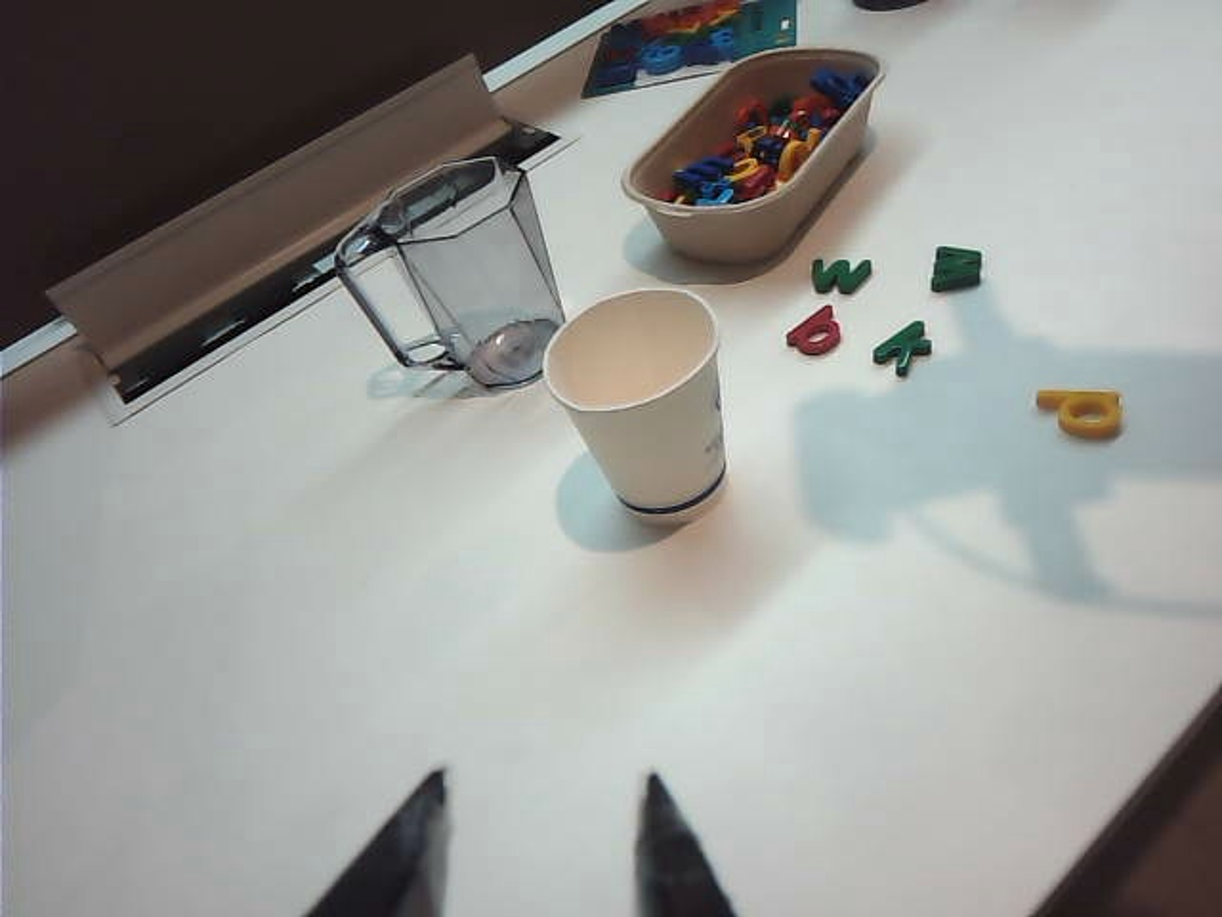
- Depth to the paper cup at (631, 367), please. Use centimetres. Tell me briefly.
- Estimated at 39.0 cm.
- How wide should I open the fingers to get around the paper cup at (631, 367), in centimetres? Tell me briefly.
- 6.1 cm wide.
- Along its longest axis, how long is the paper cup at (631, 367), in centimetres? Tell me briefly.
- 9.8 cm.
